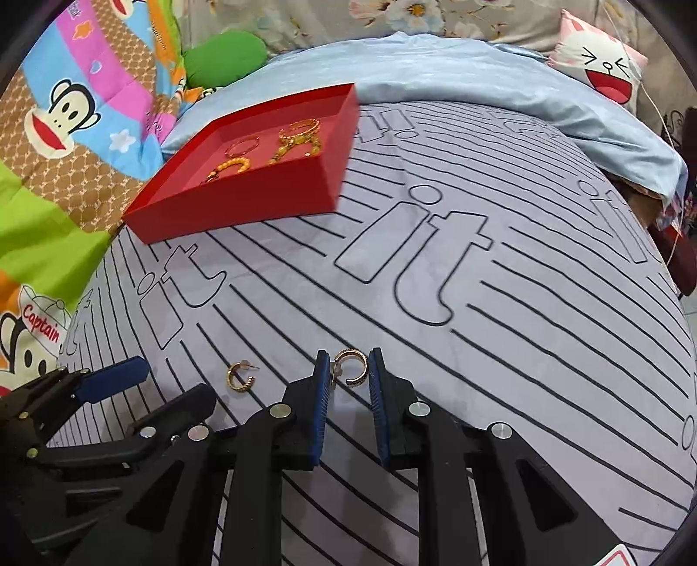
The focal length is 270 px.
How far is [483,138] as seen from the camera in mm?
238

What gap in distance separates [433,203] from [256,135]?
0.32 metres

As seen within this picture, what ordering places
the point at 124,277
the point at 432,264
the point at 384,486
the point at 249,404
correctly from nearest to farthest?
1. the point at 384,486
2. the point at 249,404
3. the point at 432,264
4. the point at 124,277

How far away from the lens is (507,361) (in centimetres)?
11.8

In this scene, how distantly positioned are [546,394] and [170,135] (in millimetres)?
698

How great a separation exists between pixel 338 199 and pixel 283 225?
0.156ft

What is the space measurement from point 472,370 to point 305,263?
0.402 feet

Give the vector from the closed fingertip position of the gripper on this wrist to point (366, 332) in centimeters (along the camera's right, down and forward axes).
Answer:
(0.8, -1.5, 1.4)

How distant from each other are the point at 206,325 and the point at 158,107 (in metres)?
0.71

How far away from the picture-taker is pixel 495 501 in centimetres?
4.7

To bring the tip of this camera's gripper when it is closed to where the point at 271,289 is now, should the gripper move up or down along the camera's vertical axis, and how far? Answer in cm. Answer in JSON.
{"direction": "up", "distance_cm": 3.9}

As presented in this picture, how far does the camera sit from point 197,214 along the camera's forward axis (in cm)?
20.7

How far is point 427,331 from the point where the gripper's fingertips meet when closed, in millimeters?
43

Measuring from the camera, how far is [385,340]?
0.14 meters

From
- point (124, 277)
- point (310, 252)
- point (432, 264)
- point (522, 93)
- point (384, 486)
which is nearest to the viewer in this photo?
point (384, 486)

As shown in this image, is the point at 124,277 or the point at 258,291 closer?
the point at 258,291

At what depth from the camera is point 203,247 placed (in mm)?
214

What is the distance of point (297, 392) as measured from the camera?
3.63 inches

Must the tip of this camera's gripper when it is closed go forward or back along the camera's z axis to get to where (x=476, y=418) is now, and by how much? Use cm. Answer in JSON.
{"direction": "back", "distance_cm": 2.2}

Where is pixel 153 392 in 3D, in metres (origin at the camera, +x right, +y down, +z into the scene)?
(-0.140, 0.070, 0.145)

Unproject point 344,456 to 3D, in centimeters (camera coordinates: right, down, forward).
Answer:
(-0.3, 7.7, 11.0)

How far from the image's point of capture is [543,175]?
189mm

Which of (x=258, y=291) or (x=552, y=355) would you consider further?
(x=258, y=291)

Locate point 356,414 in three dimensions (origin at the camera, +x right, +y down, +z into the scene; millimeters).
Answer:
(3, 58, 121)

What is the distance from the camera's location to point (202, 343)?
160 mm
